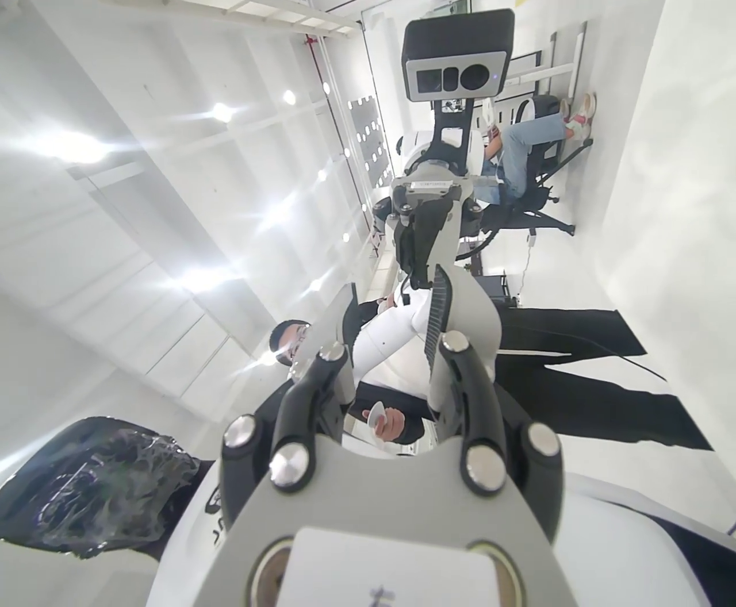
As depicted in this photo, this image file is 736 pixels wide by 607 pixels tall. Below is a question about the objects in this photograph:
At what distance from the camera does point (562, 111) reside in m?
2.194

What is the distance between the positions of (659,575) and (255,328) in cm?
525.8

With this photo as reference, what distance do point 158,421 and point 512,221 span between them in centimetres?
493.8

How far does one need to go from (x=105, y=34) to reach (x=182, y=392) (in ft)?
15.706

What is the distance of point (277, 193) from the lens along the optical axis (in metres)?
5.020

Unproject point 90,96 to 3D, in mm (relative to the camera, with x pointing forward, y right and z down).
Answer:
(3109, -3675, -2304)

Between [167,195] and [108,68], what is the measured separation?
62.01 inches

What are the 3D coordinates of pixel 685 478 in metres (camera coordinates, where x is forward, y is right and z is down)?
(1.094, 1.277, 0.840)

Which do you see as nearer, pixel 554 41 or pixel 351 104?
pixel 554 41

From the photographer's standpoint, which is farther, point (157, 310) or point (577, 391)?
point (157, 310)

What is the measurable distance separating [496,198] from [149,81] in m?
4.860

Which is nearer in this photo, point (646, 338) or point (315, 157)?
point (646, 338)

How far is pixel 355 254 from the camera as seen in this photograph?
6998mm

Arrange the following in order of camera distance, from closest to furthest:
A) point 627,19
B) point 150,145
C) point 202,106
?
point 627,19 → point 150,145 → point 202,106

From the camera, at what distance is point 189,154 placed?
12.360 ft

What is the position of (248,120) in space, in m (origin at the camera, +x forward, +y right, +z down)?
(4.619, -2.564, -2.945)

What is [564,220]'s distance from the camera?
233.6cm

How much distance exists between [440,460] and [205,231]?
4.880m

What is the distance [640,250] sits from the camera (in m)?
0.347

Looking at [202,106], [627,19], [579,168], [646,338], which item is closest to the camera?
[646,338]

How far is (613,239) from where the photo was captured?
0.407 metres

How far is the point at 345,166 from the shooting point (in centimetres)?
666.4

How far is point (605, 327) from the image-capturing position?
2.528ft
